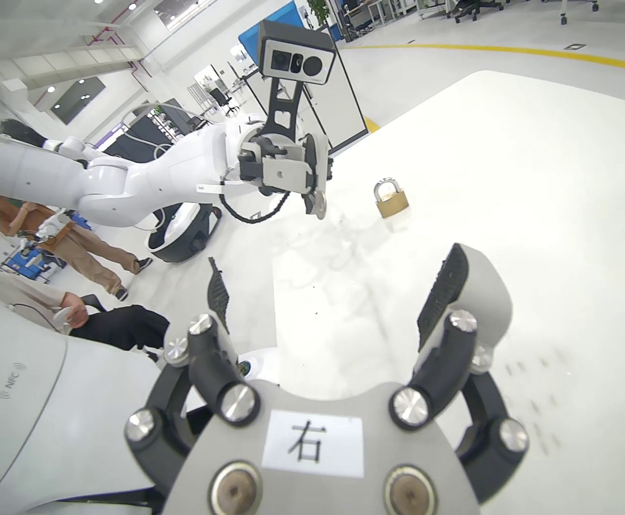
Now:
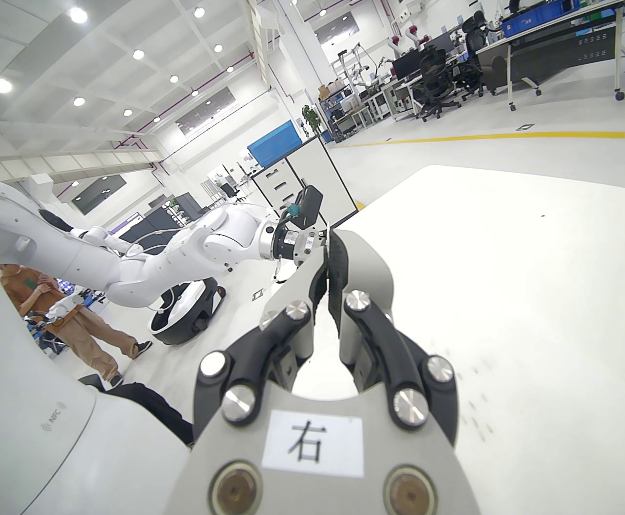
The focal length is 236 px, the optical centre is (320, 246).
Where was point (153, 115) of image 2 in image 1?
[127, 2]
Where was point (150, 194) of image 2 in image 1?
[132, 100]
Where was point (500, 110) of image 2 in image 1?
[548, 21]
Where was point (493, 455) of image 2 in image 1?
[556, 473]
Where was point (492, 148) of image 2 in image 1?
[535, 66]
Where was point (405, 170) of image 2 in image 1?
[428, 84]
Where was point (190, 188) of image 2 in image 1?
[176, 93]
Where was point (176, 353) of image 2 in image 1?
[176, 270]
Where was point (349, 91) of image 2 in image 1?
out of view
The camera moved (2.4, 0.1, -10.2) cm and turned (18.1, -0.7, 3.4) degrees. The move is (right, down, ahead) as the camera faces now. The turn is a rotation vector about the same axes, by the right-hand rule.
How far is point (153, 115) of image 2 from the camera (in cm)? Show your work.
Same point in image 1: (127, 2)
Lens distortion: too large to triangulate
Depth by eye ≈ 571.2 cm
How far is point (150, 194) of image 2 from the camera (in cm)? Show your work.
Same point in image 1: (132, 100)
Lens distortion: too large to triangulate
Depth by eye ≈ 600.1 cm
